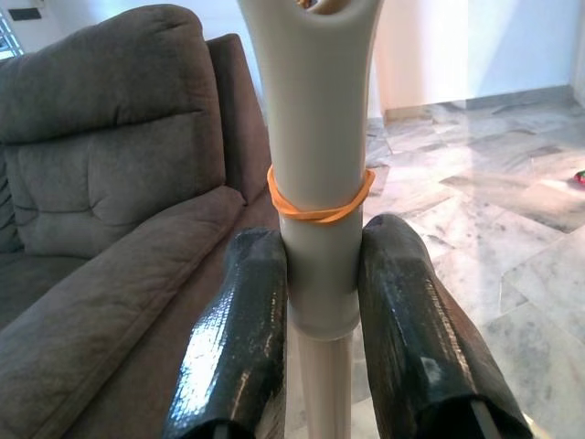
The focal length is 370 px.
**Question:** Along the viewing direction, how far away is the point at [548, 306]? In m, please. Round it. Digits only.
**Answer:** 0.99

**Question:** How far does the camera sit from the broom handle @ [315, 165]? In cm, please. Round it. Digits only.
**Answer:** 7

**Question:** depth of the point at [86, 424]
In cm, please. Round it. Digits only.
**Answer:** 48

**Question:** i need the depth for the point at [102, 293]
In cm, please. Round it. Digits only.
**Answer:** 57

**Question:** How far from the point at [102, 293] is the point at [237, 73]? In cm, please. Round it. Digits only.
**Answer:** 58

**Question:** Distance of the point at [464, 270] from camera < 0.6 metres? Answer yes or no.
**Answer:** no

